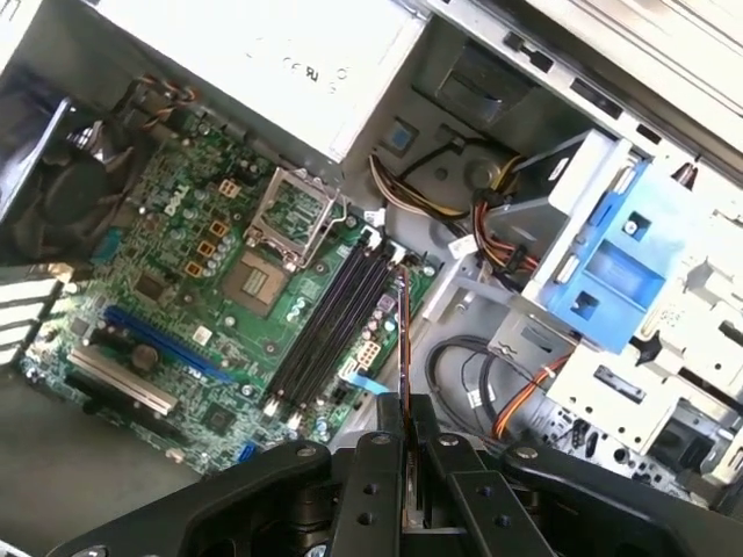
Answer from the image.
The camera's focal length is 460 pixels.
Q: Jaw opening for the blue drive bracket at (625, 252)?
A: 4.5 centimetres or so.
Q: Longest side of the blue drive bracket at (625, 252) — how long?
A: Maybe 8.2 centimetres.
Q: What is the distance between the camera and the green board at (189, 232)?
A: Approximately 35.6 centimetres.
Q: What distance separates the blue drive bracket at (625, 252) from the camera?
A: About 21.1 centimetres from the camera.
